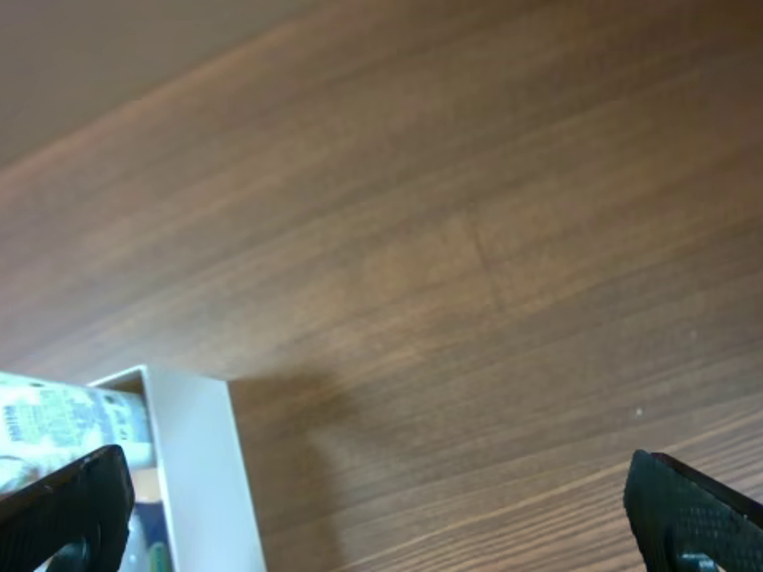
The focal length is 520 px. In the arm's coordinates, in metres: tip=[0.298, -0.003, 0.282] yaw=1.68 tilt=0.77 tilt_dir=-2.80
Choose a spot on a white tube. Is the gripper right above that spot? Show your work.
White tube: pixel (5, 426)
Spot straight below the gripper: (480, 457)
Offset right in the image ≈ -0.229 m
Offset up in the image ≈ 0.014 m
Image right, in the arm's axes = (cos(yaw), sin(yaw)) = (cos(1.68), sin(1.68)) = (-0.109, 0.994)
Image up, in the arm's axes = (-sin(yaw), cos(yaw)) = (-0.994, -0.109)
Move = offset right * image right + offset up * image up = -0.229 * (-0.109, 0.994) + 0.014 * (-0.994, -0.109) = (0.011, -0.229) m
New position = tip + move = (0.298, -0.003) + (0.011, -0.229) = (0.309, -0.232) m
Distance to move = sqrt(0.011^2 + (-0.229)^2) = 0.229 m
Lined up (within 0.02 m)? 0.229 >= 0.02, so no
